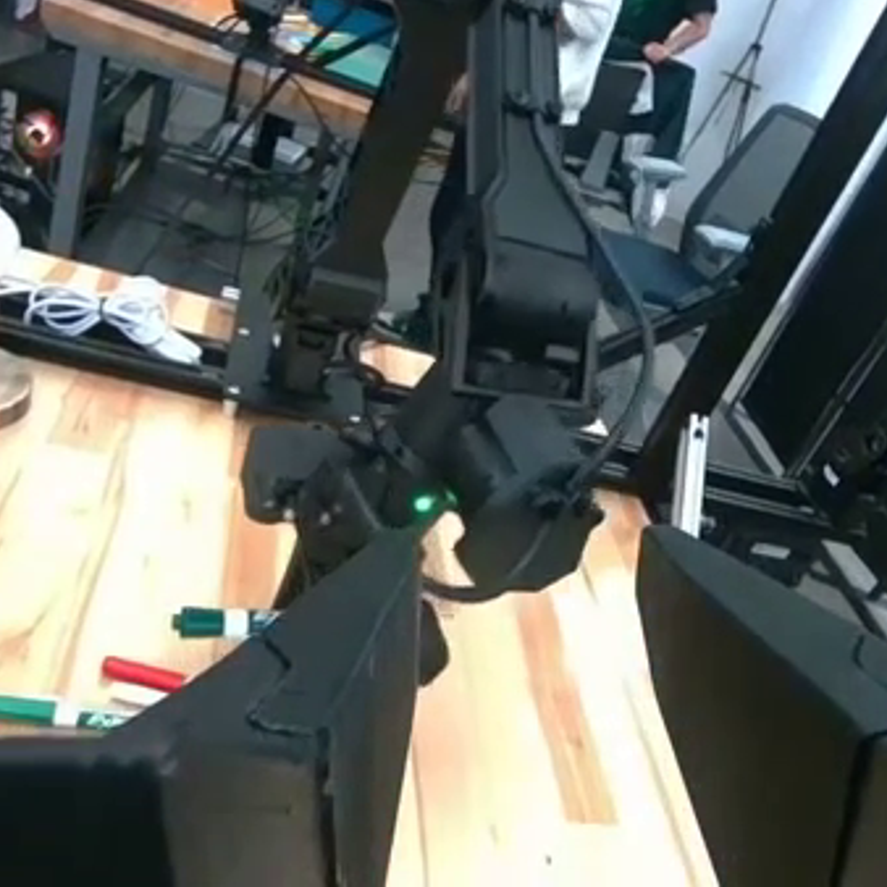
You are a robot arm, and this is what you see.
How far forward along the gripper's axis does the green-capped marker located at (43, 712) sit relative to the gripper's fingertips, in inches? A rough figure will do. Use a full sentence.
Ignoring sideways offset, the green-capped marker located at (43, 712) is ahead of the fingertips along the gripper's axis by 10 in.
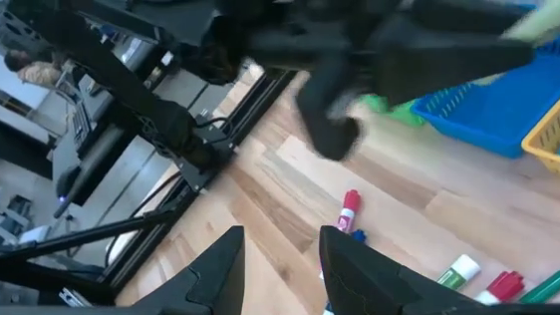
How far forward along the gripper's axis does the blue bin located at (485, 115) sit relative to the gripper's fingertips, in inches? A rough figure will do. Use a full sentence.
Ignoring sideways offset, the blue bin located at (485, 115) is ahead of the fingertips along the gripper's axis by 11 in.
